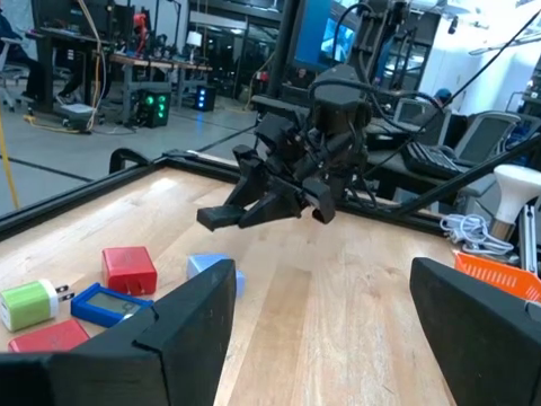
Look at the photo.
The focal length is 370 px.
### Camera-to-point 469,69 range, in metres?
approx. 4.06 m

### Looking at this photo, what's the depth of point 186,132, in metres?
approx. 4.35 m

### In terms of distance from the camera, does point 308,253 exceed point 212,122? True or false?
false

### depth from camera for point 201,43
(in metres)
approx. 4.78 m

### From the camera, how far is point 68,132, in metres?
approx. 3.86 m

